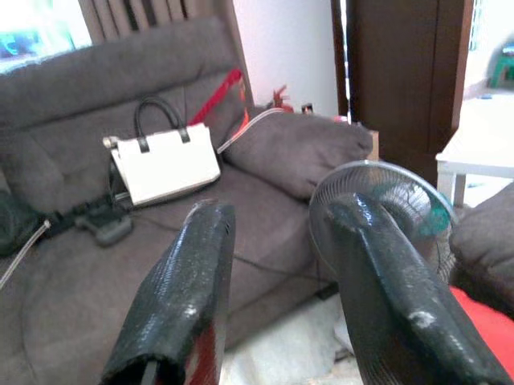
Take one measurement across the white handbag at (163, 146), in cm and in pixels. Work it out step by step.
Real size ≈ 28.5 cm
Endpoints: (118, 169), (205, 127)
Size in pixels = √((205 - 118)² + (169 - 127)²) = 97 px
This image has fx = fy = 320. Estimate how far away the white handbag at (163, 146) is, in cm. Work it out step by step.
Depth = focal length · real size / size in pixels = 320 · 28.5 / 97 = 94.0 cm
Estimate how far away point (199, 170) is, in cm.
97.9
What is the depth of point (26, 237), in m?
0.869
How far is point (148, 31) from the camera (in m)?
1.077
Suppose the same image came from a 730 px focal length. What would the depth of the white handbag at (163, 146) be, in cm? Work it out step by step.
Depth = focal length · real size / size in pixels = 730 · 28.5 / 97 = 214.5 cm
